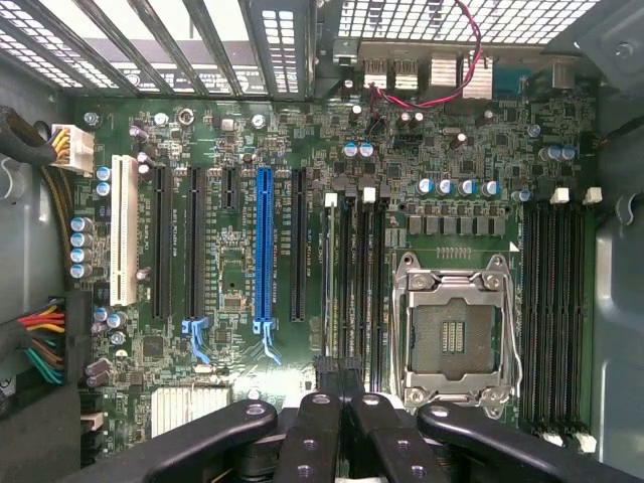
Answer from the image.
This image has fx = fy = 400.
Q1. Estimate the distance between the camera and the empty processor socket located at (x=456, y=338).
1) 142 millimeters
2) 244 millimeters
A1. 2)

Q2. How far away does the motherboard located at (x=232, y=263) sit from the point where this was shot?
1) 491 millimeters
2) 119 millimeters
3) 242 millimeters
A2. 3)

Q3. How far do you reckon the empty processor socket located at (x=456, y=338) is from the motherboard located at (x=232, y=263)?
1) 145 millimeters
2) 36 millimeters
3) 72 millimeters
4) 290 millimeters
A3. 1)

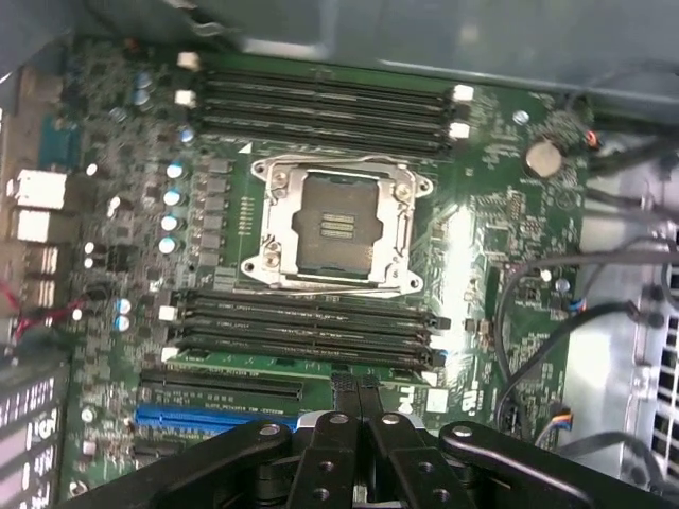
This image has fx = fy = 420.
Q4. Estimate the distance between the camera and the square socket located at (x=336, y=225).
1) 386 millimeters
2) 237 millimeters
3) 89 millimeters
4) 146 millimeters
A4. 2)

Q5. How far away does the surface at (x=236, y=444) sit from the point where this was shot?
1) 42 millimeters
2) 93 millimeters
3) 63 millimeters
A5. 2)

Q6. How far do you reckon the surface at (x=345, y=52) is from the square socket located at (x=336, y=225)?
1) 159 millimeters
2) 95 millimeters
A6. 2)

